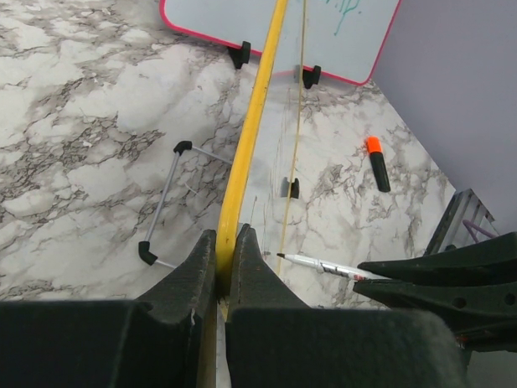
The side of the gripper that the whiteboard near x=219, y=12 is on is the left.
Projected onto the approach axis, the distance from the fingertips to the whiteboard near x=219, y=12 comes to 435 mm.
